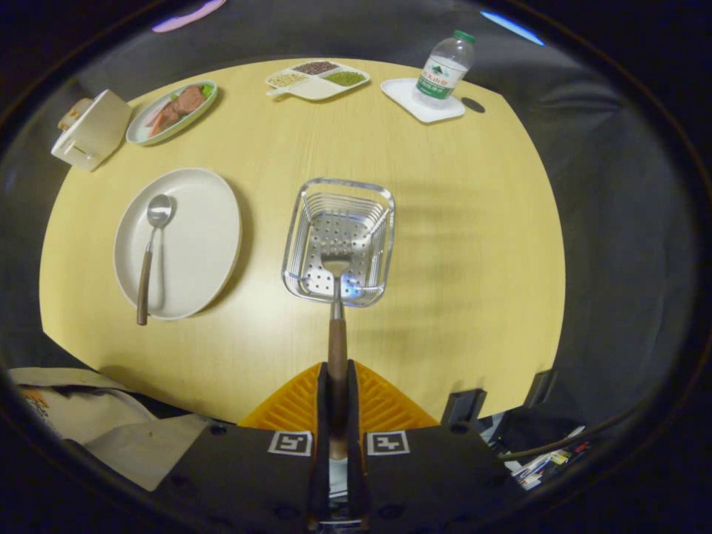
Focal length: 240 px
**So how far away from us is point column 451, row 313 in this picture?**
Roughly 28 centimeters from the viewpoint.

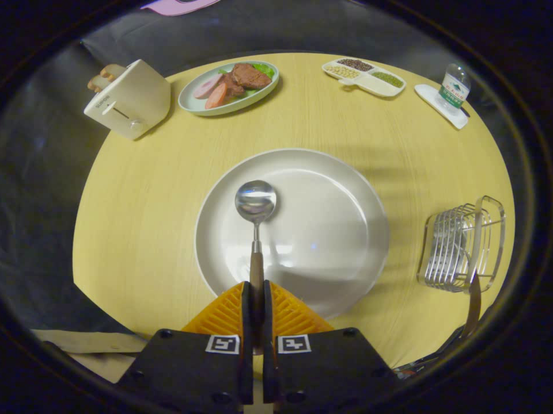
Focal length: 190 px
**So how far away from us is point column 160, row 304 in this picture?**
Roughly 20 centimeters from the viewpoint.

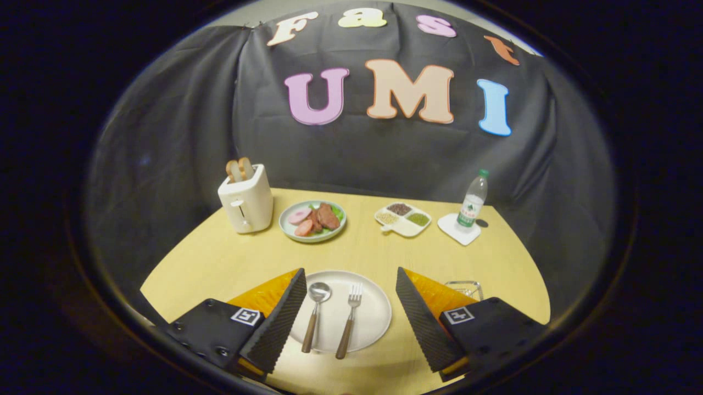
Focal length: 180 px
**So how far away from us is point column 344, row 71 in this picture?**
Roughly 52 centimeters from the viewpoint.

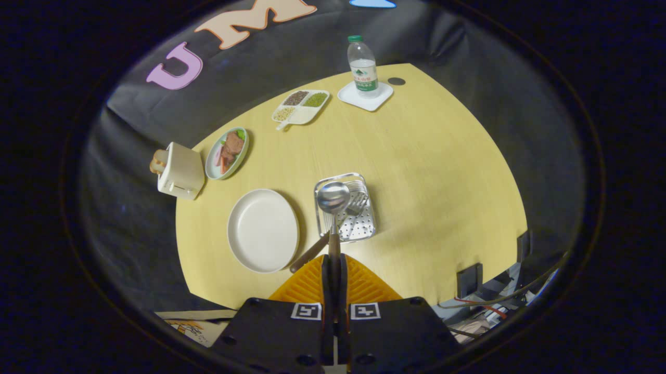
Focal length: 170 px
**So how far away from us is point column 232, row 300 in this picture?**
Roughly 32 centimeters from the viewpoint.

